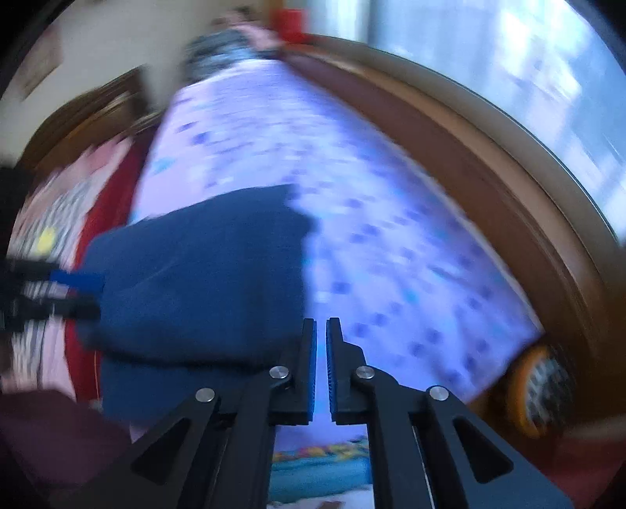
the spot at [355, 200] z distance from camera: 283 millimeters
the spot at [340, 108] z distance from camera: 429 millimeters
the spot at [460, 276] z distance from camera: 218 millimeters
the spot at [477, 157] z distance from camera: 225 millimeters
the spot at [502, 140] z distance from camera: 233 millimeters
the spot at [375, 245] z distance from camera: 246 millimeters
